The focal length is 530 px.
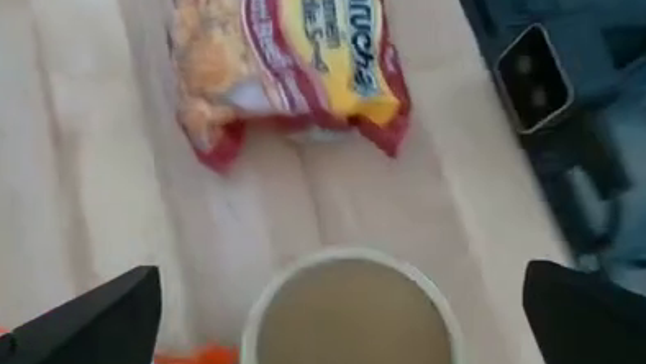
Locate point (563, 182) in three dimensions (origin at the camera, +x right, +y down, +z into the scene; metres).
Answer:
(0.117, 0.000, 0.266)

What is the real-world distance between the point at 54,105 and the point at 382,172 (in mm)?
167

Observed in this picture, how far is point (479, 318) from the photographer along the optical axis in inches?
9.64

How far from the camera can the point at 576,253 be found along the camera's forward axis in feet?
0.844

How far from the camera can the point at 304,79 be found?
228 mm

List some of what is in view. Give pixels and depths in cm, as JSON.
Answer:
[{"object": "tan lid", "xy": [353, 354], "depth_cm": 13.0}]

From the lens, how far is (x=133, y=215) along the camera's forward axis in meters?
0.245

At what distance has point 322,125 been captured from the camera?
237 mm

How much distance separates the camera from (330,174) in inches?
10.22

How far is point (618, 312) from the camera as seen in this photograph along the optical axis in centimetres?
8.2

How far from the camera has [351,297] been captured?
0.135 m

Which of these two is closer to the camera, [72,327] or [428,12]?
[72,327]

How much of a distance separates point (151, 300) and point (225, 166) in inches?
5.76

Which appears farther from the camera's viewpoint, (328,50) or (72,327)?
(328,50)

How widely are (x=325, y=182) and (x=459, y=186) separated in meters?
0.066

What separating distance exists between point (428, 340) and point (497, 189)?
0.491 ft

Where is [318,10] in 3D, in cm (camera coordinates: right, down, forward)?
(-0.2, -7.8, 24.3)
